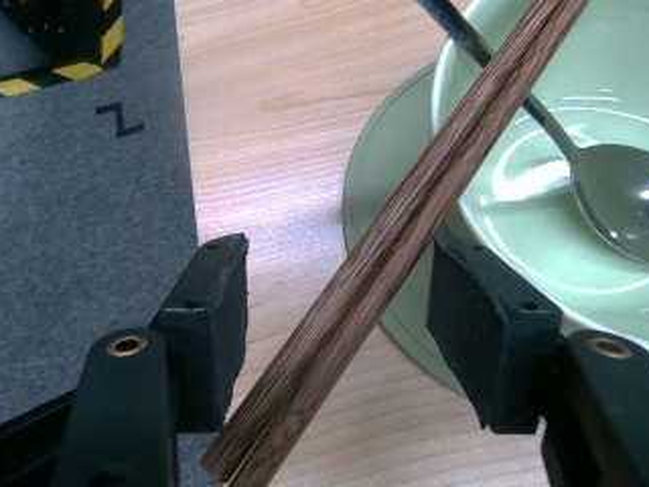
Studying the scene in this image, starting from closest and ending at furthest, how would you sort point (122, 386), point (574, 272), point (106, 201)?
point (122, 386), point (574, 272), point (106, 201)

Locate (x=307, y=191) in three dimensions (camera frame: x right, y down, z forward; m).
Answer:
(-0.008, -0.022, 0.190)

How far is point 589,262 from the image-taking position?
156mm

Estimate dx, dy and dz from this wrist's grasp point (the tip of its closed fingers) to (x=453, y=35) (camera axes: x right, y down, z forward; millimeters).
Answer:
(33, -64, 8)

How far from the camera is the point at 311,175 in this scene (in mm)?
193

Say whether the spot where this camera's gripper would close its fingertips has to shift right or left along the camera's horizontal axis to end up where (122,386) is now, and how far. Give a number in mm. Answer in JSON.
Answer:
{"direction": "left", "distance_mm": 30}

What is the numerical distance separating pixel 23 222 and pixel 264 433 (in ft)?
3.50

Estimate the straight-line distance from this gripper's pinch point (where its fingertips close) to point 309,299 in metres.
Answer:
0.06

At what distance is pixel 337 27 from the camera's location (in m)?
0.22

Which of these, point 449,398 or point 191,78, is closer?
point 449,398

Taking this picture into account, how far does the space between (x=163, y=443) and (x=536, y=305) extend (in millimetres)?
59

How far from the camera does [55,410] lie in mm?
64

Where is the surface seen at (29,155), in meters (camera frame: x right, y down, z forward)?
(-0.686, -0.205, 0.975)

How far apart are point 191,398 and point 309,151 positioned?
5.53 inches

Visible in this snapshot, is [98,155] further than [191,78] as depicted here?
Yes

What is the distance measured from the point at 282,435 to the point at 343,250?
10.7 cm

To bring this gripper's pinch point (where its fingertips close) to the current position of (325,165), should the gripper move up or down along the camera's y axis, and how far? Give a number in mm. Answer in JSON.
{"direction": "up", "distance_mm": 42}

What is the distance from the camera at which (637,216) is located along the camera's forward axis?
0.462 feet

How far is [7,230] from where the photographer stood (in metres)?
0.92

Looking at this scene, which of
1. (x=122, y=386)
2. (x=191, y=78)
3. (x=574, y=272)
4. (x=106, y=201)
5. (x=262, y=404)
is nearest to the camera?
(x=122, y=386)

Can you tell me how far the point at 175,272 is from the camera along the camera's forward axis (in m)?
0.86

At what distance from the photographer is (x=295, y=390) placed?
8.1 cm

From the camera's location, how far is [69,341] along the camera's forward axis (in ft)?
2.73

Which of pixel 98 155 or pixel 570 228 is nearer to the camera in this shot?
pixel 570 228

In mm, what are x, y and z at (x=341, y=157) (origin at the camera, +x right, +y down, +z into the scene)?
(7, -38, 194)

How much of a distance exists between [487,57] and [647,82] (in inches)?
2.97

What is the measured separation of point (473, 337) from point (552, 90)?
122mm
